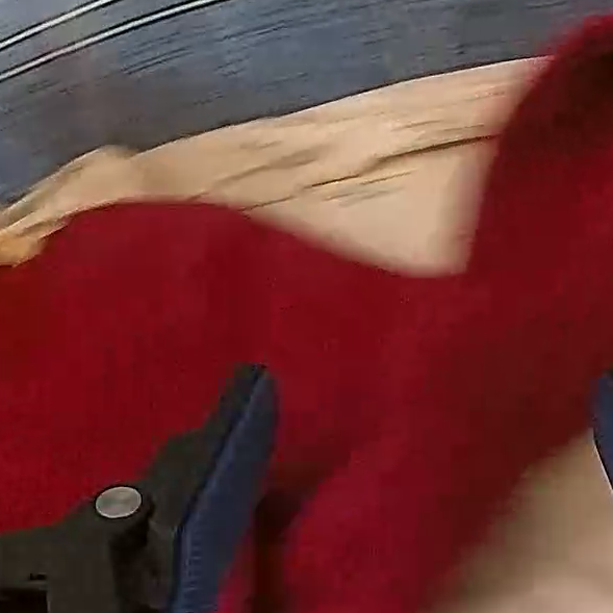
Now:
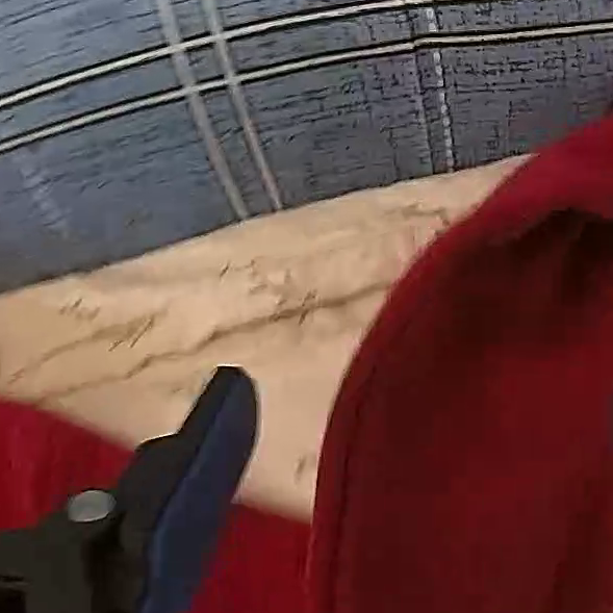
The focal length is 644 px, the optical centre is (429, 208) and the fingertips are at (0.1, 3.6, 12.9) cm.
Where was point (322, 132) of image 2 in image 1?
[474, 4]
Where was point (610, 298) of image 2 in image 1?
out of view
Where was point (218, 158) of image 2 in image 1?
[388, 20]
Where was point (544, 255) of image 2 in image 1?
out of view
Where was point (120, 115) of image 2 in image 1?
out of view
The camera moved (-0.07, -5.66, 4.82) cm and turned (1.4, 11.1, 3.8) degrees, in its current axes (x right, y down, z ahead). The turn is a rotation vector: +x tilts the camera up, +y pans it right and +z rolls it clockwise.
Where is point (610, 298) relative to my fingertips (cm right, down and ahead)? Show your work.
In image 1: out of view, so can't triangulate
Depth ~ 19.3 cm
Right of the camera ~ 5.6 cm
Down from the camera ~ 2.8 cm
From the fingertips = (right, down, depth) - fingertips = (5.6, 2.8, 19.3) - (0.1, 3.6, 12.9) = (5.5, -0.8, 6.4) cm
Between the fingers? no
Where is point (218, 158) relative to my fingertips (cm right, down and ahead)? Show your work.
In image 1: (388, 20)
Lens distortion: small
With the camera's turn undone = (388, 20) rotated by (-1.4, -11.1, -3.8) degrees = (248, 38)
Parallax in y = 38 - 158 = -120 px
Pixels from centre = 38 - 208 = -170 px
Depth = (focal length * move down - pixels from centre * move ahead) / parallax = (644 * (-5.66) - (-170) * 4.82) / (-120) = (-3645.04 - (-819.4)) / (-120) = -2825.64 / (-120) = 23.5 cm
Right of the camera ~ -8.1 cm
Down from the camera ~ -1.9 cm
From the fingertips = (right, down, depth) - fingertips = (-8.1, -1.9, 23.5) - (0.1, 3.6, 12.9) = (-8.2, -5.5, 10.6) cm
Between the fingers? no
